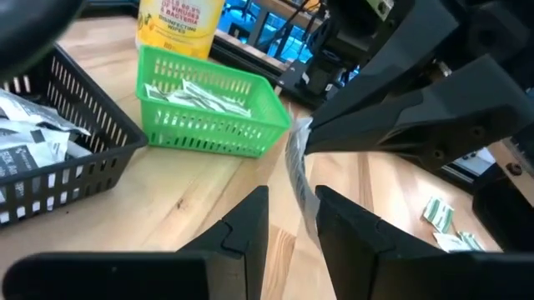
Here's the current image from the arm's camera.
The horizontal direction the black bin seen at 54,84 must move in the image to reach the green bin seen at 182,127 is right.
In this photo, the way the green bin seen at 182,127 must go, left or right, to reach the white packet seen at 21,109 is left.
